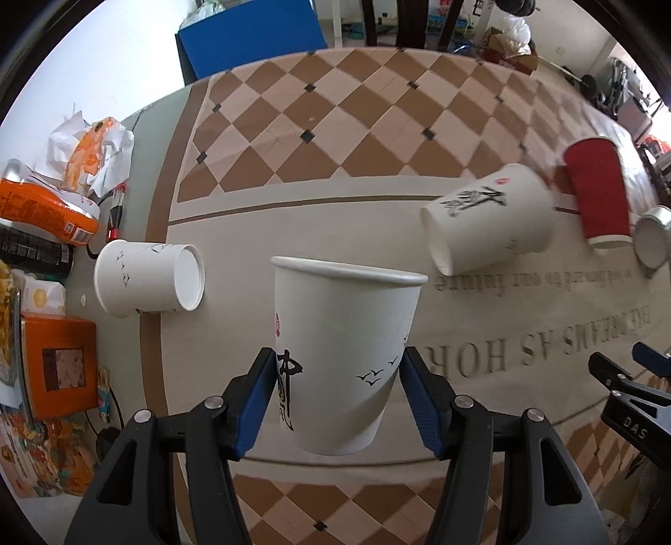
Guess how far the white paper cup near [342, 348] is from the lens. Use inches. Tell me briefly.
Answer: Approximately 3.3 in.
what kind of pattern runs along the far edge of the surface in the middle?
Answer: a brown and beige diamond pattern
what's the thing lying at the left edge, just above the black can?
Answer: it's an orange can lying on its side.
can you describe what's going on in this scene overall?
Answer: a black two-fingered gripper is positioned around a white paper cup with dark brush-style markings, over a table with a patterned cover. other cups lie or stand nearby, including a red one on the right. the left side is cluttered with cans, crumpled wrapping and an orange box-like item, and there's a blue panel and some chair legs in the background.
